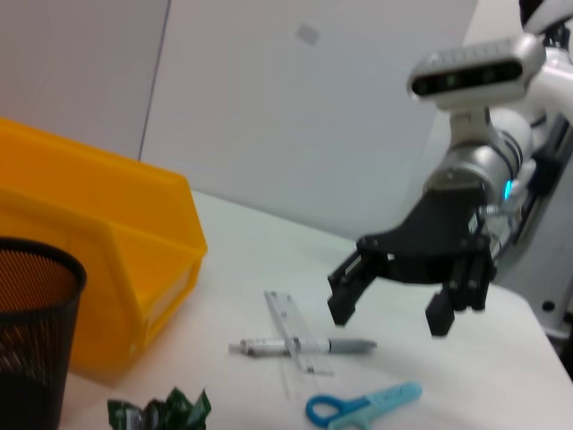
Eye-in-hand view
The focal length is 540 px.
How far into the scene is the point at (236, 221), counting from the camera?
about 75.0cm
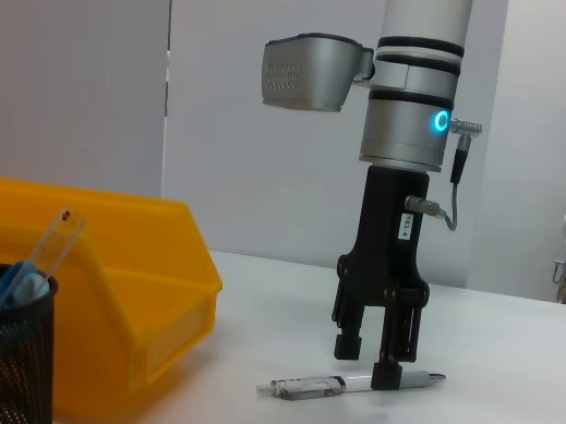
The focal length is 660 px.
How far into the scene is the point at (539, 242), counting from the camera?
about 236.4cm
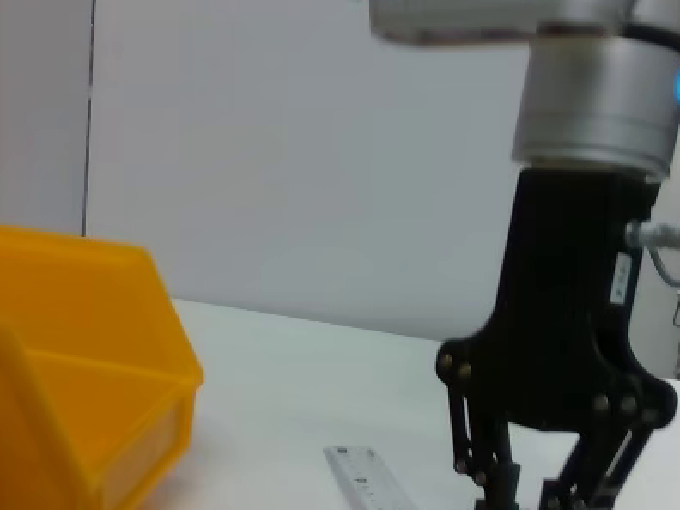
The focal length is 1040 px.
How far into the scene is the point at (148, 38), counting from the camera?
about 81.8cm
